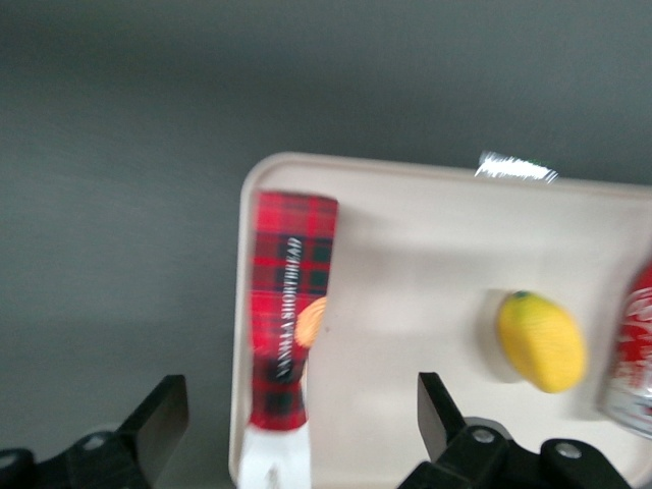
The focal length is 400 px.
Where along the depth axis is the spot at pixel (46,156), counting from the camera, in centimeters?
Estimated at 26.4 cm.
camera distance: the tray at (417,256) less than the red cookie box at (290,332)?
No.
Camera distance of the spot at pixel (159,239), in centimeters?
About 28.0 cm.
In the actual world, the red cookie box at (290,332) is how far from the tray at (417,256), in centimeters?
Roughly 14.8 cm.
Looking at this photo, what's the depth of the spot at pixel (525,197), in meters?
0.316 m or so.
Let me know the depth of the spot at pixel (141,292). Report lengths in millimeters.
282 mm or so.
